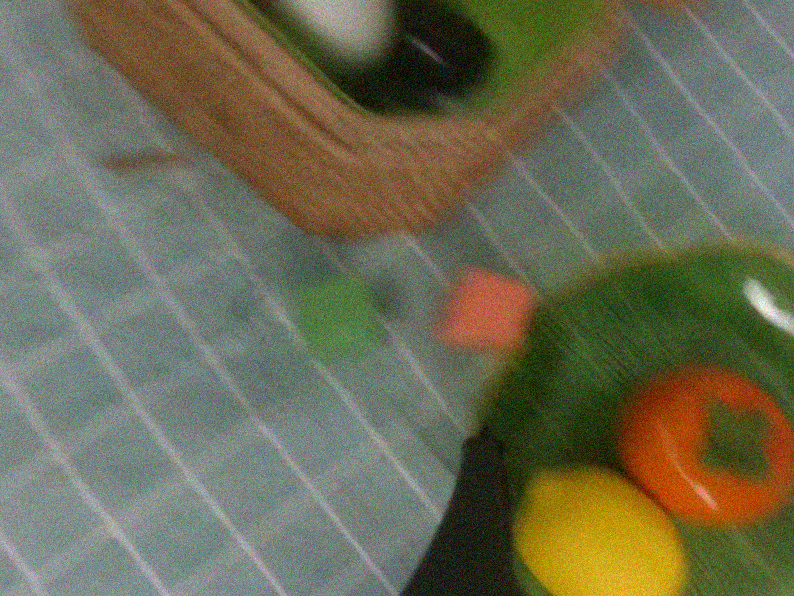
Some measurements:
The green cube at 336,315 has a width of 4 centimeters.
